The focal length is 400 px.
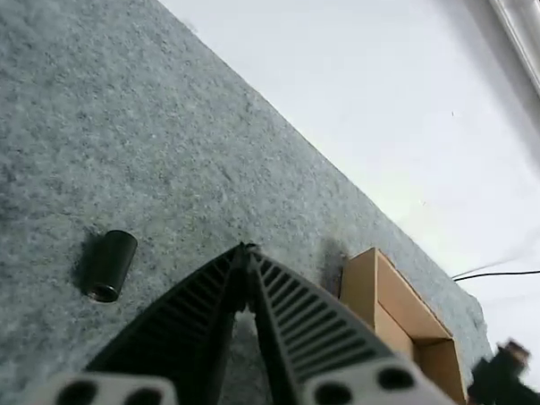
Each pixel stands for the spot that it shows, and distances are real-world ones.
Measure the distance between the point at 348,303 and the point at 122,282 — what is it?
0.224 meters

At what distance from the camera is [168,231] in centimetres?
25.7

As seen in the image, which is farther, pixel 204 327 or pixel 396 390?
pixel 204 327

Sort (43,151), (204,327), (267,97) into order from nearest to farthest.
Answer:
(204,327) < (43,151) < (267,97)

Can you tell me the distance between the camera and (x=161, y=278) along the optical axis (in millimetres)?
234

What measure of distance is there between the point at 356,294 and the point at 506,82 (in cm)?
31.1

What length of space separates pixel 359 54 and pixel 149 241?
0.321 meters

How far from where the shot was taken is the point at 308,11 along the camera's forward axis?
0.409 metres

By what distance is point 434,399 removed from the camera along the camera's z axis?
70 mm

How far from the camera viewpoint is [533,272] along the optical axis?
721 millimetres

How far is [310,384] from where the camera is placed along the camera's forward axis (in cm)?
7.5

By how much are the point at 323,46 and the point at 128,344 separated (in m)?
0.408

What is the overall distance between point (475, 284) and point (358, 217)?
0.369 metres

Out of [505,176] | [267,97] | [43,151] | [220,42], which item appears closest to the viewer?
[43,151]

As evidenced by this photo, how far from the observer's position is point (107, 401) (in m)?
0.071

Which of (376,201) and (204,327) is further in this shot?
(376,201)

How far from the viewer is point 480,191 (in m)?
0.587

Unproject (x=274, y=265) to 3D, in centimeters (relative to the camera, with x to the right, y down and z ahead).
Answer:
(0.1, 1.9, 11.9)

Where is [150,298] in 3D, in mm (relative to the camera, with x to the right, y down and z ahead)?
(-66, 53, 223)

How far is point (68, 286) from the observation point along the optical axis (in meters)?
0.190

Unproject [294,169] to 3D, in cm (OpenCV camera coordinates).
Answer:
(2.7, -3.7, 44.5)

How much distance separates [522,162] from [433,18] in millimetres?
256

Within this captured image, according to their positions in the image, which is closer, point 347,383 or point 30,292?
point 347,383
